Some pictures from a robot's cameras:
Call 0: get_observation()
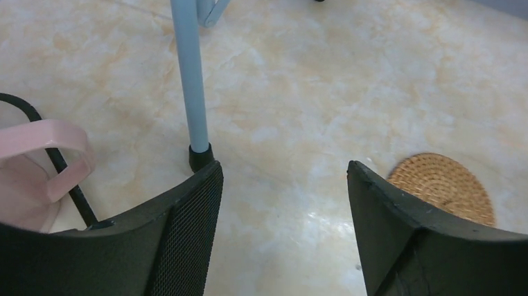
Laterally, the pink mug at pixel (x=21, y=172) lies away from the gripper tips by 15.1cm to the left.
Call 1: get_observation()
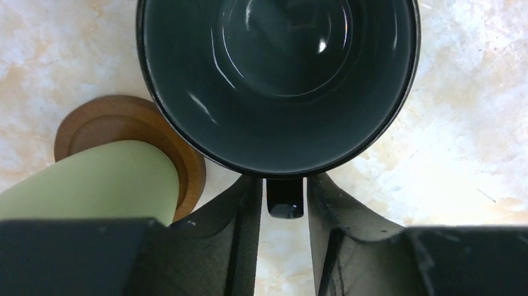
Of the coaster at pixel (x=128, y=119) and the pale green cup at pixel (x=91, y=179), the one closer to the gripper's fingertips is the pale green cup.
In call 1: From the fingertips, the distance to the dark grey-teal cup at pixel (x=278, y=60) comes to 5.3cm.
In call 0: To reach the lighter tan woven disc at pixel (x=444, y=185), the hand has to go right.
